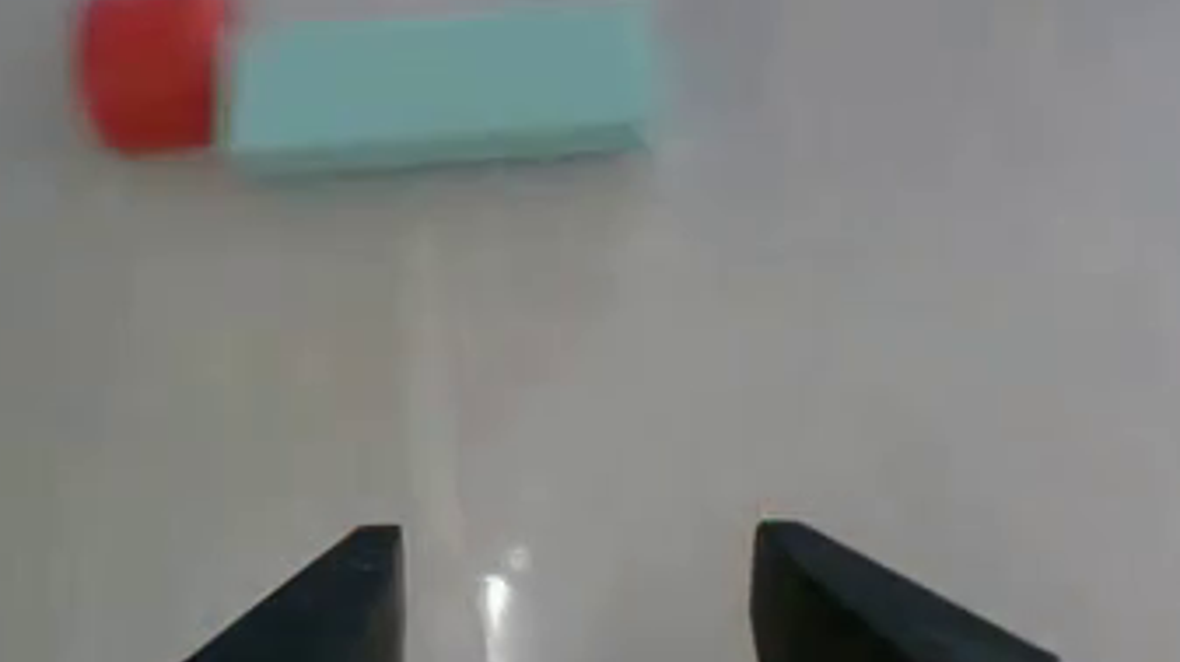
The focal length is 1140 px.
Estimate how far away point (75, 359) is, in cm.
24.8
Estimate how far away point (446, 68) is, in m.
0.236
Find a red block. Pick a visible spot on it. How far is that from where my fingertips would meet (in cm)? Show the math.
Where the fingertips would meet: at (608, 587), depth ≈ 10.9 cm
Red block: at (148, 29), depth ≈ 24.3 cm
Ahead = object depth - fingertip depth = 24.3 - 10.9 = 13.4 cm
Right of the fingertips ≈ -8.5 cm
Down from the fingertips ≈ -9.6 cm
Straight-line distance = √(ahead² + right² + down²) = √(13.4² + (-8.5)² + (-9.6)²) = 18.5 cm
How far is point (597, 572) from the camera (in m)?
0.222
